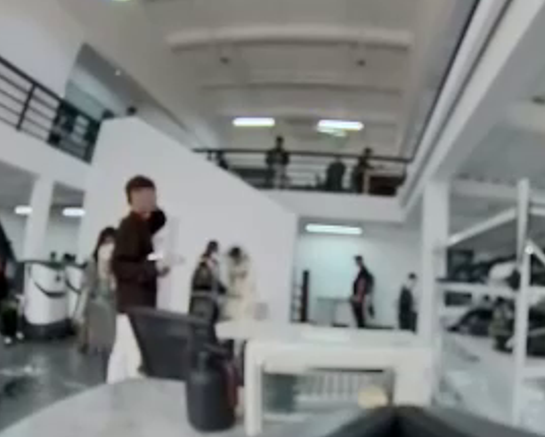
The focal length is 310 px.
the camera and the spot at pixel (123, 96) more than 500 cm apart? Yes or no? yes
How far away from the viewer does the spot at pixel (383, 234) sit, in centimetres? 595.3
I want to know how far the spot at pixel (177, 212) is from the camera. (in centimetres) 474.1
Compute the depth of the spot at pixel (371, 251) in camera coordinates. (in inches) 234.3
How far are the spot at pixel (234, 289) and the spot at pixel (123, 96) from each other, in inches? 201.2
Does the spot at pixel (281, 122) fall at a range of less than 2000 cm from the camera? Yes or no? yes
